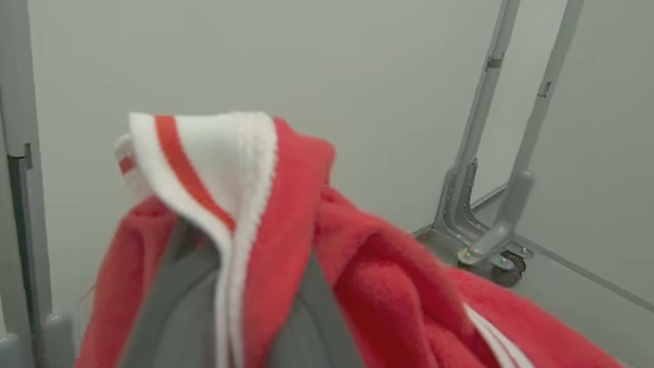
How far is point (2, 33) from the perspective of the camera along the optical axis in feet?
1.56

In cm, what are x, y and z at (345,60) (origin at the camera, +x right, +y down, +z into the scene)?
(2.9, -19.9, 85.4)

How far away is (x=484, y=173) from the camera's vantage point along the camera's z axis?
1253mm

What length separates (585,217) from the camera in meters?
1.09

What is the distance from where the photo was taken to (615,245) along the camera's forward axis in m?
1.06

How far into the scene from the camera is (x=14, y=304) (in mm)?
606

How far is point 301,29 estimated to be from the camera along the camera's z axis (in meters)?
0.76

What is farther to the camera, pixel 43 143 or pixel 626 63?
pixel 626 63

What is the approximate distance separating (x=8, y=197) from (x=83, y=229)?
110 millimetres

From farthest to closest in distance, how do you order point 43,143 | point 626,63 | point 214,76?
point 626,63
point 214,76
point 43,143

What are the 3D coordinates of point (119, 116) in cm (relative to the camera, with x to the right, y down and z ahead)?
(-25.2, -8.0, 60.7)

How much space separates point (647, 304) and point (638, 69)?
0.43 metres

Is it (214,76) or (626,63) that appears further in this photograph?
(626,63)

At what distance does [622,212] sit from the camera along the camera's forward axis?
103.9cm

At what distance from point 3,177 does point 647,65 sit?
1.01 meters

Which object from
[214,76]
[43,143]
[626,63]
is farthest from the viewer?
[626,63]

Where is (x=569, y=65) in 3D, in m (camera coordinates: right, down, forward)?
(0.445, -0.219, 1.027)

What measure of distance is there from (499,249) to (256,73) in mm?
713

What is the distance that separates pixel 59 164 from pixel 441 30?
2.383 ft

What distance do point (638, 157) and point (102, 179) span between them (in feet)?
2.97

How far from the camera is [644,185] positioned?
1.00m

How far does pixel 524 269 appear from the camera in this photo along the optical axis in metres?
1.19
